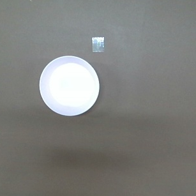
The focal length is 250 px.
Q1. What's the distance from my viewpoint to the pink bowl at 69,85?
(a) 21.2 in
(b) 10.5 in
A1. (a)

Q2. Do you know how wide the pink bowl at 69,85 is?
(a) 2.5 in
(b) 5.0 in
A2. (b)

